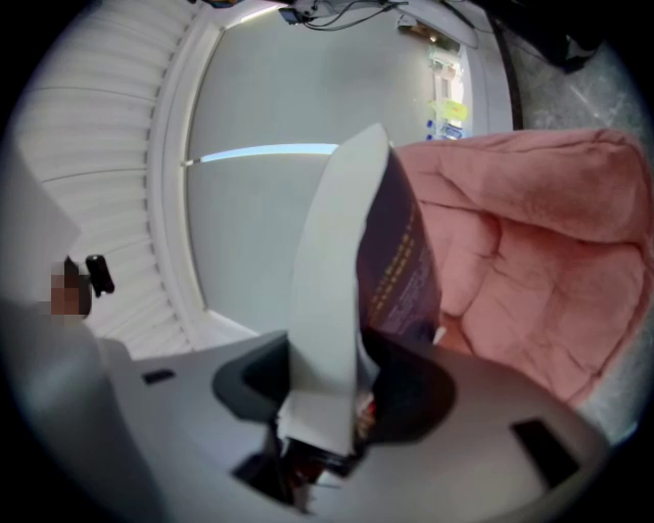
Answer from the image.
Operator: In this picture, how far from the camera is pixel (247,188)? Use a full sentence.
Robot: The camera is separated from pixel (247,188) by 37.9 in.
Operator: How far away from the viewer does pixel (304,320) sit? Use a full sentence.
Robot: The z-distance from the camera to pixel (304,320) is 3.3 in.
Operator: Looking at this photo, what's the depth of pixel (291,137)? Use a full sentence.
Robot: Pixel (291,137) sits 30.8 in from the camera.
